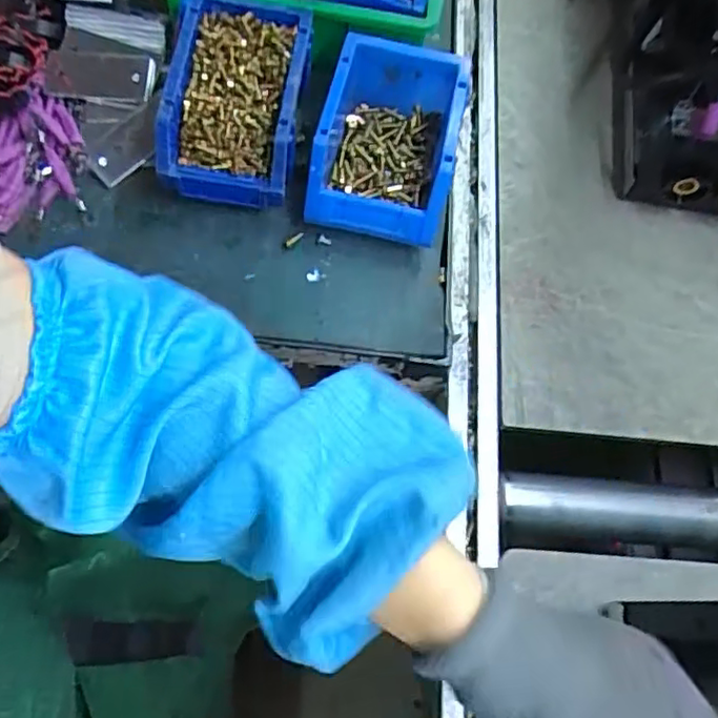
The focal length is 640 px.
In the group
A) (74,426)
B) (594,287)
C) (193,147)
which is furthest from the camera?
(594,287)

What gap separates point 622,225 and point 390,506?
44.5 centimetres

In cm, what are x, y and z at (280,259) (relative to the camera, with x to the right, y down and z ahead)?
(-6.5, -8.2, 52.3)

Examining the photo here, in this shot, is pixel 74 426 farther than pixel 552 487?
No

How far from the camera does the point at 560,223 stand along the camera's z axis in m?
0.582

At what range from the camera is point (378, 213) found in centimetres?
50.9

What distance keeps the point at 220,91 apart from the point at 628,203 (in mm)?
381

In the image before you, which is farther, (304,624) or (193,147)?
(193,147)

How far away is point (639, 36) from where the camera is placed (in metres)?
0.649

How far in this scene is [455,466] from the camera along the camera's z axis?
10.90 inches

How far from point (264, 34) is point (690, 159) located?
1.207ft

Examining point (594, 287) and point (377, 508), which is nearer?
point (377, 508)

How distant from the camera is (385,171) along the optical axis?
21.26 inches

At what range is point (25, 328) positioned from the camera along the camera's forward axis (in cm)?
23.5

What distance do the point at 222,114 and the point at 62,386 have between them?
33.5 centimetres

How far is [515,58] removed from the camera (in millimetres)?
656

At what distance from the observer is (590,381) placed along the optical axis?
52.8 centimetres

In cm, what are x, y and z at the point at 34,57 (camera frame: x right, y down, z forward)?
(-26.4, -24.5, 51.2)

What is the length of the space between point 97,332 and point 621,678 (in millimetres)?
241

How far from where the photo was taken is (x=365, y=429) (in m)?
0.283

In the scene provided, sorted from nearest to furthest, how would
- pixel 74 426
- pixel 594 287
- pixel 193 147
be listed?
pixel 74 426 < pixel 193 147 < pixel 594 287

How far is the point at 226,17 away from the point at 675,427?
0.493 meters

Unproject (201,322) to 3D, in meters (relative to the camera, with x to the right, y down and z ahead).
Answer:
(-0.070, -0.016, 0.284)
